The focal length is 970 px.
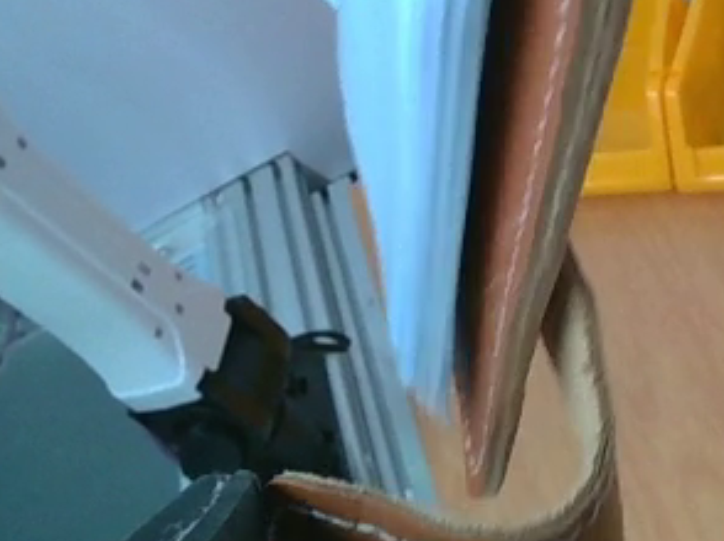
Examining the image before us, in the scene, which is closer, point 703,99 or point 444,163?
point 444,163

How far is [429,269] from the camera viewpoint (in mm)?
124

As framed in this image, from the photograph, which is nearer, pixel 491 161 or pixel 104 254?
pixel 491 161

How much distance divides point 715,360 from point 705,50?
0.715 ft

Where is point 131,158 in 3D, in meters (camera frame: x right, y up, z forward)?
(-0.193, 0.097, 0.852)

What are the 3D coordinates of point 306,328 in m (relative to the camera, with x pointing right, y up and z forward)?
(-0.039, -0.042, 0.738)

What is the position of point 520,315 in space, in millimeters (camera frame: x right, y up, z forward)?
(20, -6, 120)

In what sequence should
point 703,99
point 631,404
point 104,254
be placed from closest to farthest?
point 104,254 < point 631,404 < point 703,99

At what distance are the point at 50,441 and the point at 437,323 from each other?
72.1 cm

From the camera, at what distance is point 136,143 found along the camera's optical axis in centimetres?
84.2

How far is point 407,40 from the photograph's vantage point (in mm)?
112

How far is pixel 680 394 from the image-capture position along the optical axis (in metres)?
0.56

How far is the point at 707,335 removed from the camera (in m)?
0.57

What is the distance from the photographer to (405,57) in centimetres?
11.4

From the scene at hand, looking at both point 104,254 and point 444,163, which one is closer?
point 444,163

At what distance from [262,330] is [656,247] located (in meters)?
0.26

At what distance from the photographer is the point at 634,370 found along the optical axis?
581 mm

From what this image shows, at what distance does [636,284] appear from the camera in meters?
0.61

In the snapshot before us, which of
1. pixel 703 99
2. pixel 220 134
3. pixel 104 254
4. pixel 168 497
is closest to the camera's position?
pixel 104 254

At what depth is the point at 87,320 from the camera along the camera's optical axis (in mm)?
496

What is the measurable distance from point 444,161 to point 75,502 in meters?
0.68

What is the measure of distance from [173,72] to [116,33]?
0.06m

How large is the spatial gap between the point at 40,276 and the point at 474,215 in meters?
0.39
